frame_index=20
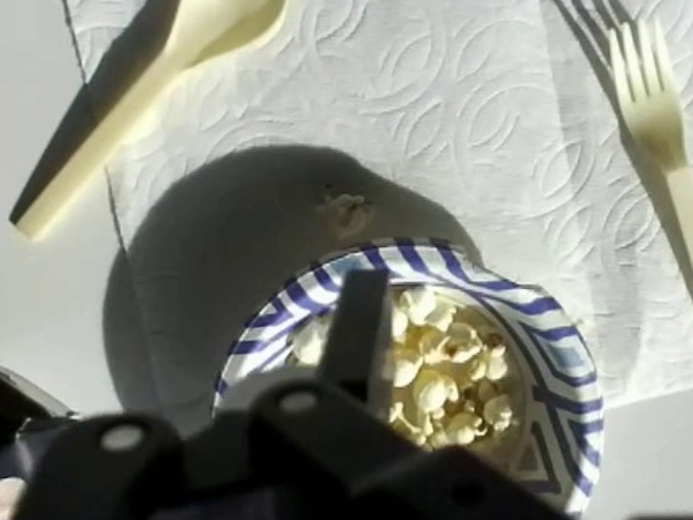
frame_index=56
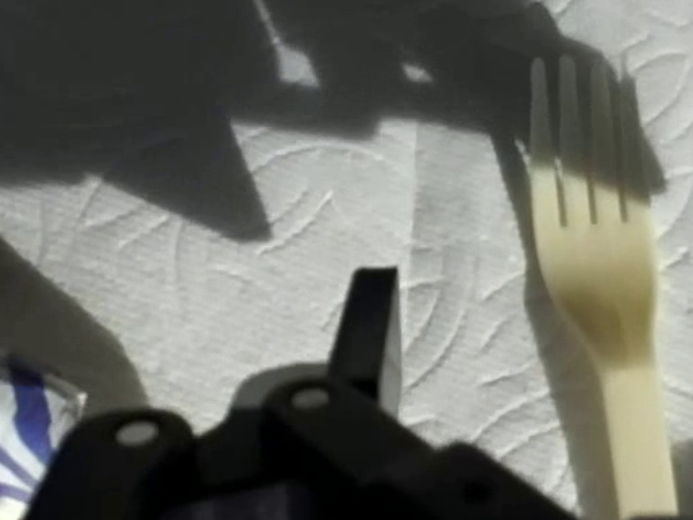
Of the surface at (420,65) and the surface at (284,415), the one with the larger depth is the surface at (420,65).
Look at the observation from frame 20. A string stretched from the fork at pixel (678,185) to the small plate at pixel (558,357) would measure eighty-six millimetres.
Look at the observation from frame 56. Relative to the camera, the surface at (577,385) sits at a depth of one hundred eighty-seven millimetres.
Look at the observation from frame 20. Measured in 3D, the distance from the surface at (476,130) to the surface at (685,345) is one hundred twenty-six millimetres.
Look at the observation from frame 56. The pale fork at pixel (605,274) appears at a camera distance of one hundred eighty-nine millimetres.
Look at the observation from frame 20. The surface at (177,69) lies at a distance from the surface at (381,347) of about two hundred seventy-one millimetres.
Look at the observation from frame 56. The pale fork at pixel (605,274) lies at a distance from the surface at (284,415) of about ninety-five millimetres.
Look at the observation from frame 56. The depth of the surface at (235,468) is one hundred sixteen millimetres.
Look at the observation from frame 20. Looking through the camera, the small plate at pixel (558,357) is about three hundred seventy-one millimetres away.
